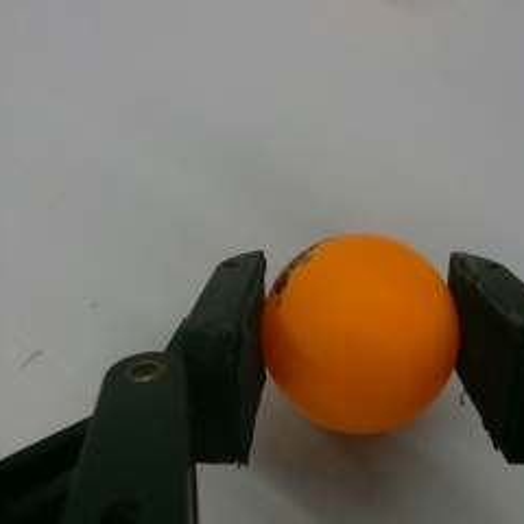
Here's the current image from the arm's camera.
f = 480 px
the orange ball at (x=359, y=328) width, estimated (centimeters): 3.3
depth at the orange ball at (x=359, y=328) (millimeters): 73
